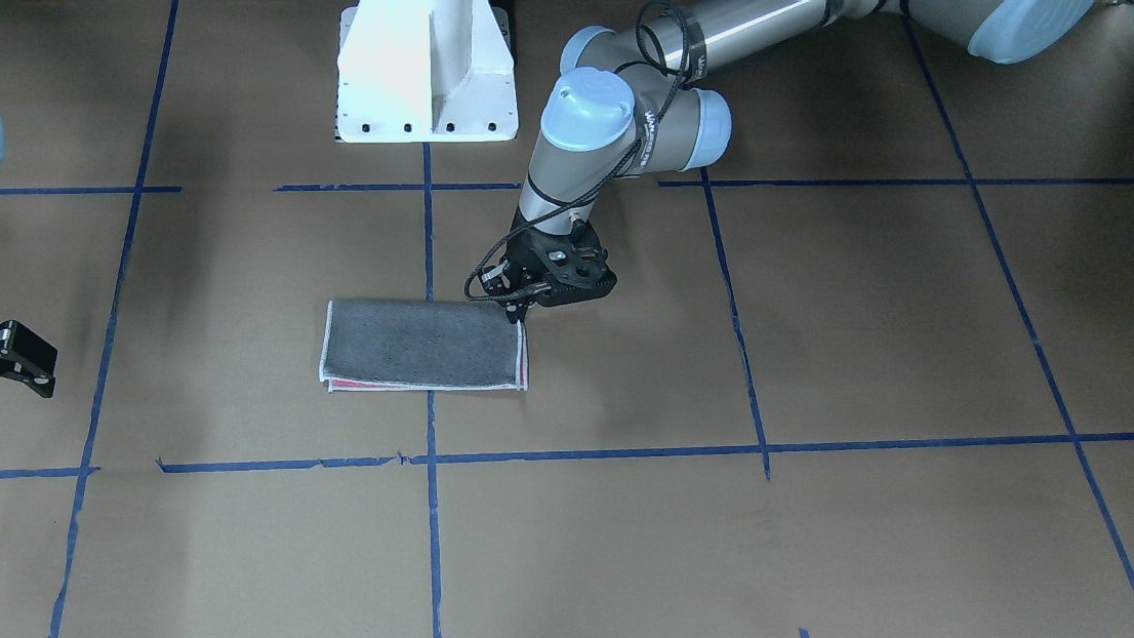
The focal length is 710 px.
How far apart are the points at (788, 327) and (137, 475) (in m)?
0.824
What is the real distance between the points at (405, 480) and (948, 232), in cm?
84.2
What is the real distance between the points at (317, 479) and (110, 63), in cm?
73.9
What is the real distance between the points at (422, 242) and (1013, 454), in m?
0.788
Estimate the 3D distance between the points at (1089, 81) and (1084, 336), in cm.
49.5
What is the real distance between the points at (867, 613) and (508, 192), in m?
0.685
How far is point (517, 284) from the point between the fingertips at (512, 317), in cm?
8.5
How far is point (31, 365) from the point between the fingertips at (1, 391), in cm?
9.5
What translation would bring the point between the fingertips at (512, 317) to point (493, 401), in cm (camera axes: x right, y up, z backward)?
-2.4, -10.6, 3.7
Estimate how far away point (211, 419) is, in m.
0.845
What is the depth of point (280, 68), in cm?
107.2
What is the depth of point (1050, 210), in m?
1.028
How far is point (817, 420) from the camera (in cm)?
87.9
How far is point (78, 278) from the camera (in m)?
0.917
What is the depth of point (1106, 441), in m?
0.882
